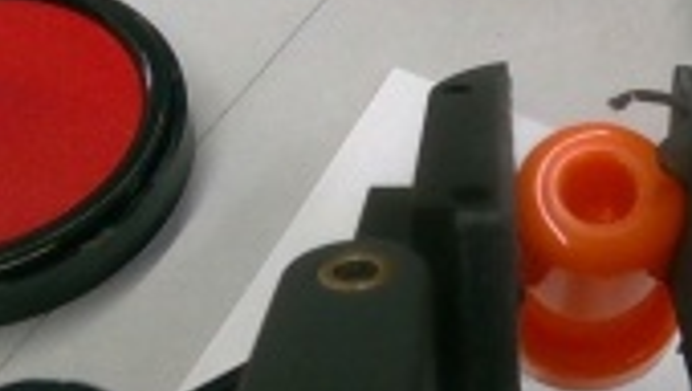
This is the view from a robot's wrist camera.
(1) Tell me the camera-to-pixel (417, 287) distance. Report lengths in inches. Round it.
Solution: 3 inches
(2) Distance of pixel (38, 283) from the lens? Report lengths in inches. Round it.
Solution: 6 inches
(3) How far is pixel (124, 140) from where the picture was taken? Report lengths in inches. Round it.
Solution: 6 inches
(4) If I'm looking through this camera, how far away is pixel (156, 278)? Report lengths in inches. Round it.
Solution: 6 inches
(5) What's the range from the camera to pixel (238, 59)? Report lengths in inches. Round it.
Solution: 7 inches
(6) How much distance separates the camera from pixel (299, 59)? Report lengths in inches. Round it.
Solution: 7 inches
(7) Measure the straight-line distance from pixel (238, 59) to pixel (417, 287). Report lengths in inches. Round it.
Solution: 5 inches
